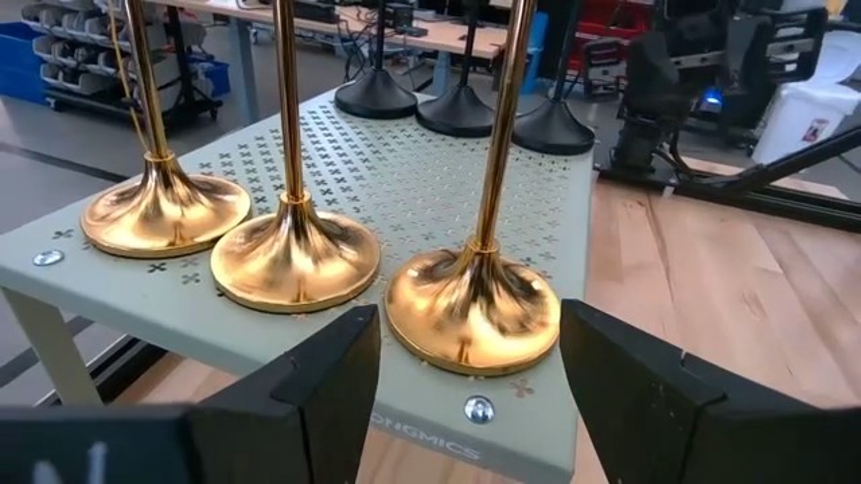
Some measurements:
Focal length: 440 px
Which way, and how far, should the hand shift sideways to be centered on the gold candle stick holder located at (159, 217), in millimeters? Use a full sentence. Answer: The horizontal offset in the image from the tool tip to the gold candle stick holder located at (159, 217) is 122 millimeters left.
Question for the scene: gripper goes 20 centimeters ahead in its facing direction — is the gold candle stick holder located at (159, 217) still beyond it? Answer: nope
